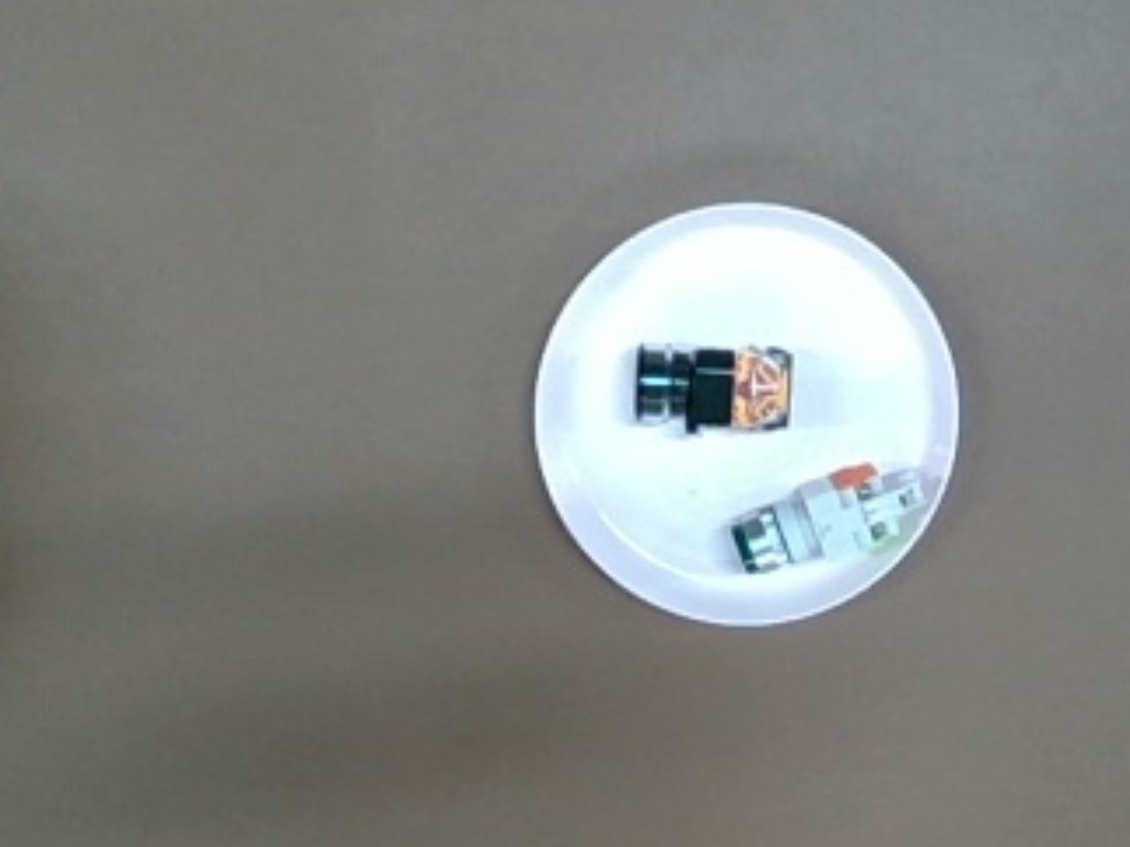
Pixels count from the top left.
Width-wise, the plate comes in at 7.3 inches.
From the look of it, the plate is 23.5 inches from the camera.
